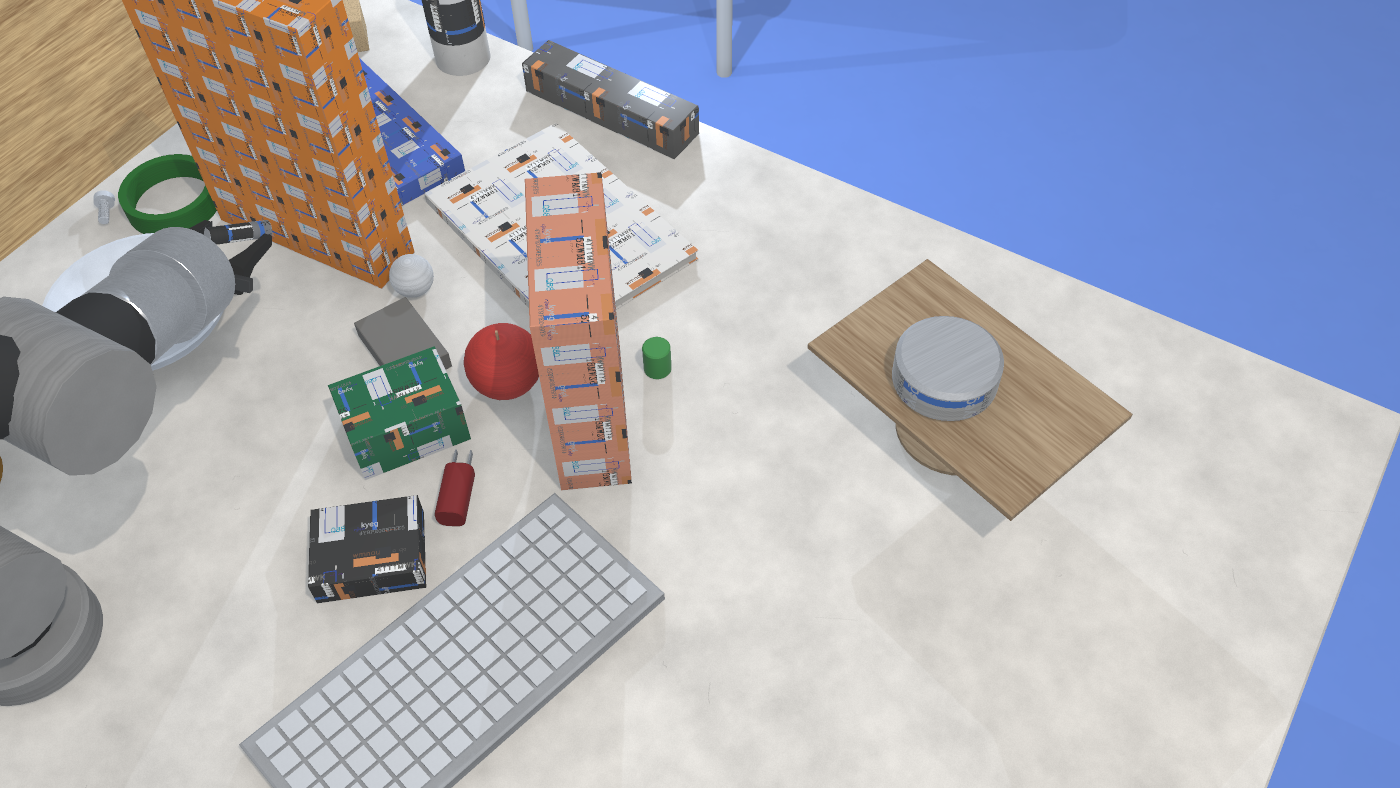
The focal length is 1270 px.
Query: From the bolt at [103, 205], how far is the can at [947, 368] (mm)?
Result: 832 mm
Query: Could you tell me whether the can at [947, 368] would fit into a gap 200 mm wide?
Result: Yes
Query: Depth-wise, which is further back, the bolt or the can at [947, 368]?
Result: The bolt
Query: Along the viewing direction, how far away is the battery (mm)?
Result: 1004 mm
